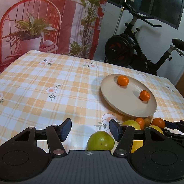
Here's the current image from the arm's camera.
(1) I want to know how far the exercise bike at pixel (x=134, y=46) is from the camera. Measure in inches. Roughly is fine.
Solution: 46
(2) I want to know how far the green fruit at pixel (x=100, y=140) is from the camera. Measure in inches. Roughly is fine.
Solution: 6
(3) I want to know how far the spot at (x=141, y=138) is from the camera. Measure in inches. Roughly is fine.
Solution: 4
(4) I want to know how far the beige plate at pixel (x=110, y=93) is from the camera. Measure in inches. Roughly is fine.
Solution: 12
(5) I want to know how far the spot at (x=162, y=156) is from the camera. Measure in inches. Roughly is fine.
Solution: 2
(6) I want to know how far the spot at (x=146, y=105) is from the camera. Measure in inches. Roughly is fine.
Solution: 12
